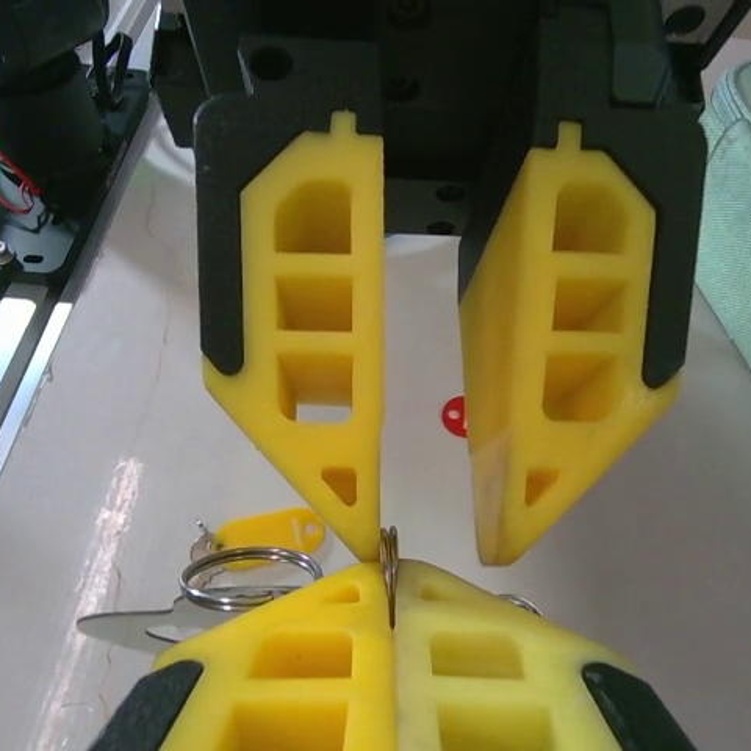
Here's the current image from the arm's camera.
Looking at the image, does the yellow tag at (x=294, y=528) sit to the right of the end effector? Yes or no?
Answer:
No
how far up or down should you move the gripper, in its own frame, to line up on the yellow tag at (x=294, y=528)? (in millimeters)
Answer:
It's 111mm down in the gripper's frame.
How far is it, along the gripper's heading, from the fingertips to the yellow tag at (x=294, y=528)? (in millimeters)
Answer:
144mm in the pointing direction.
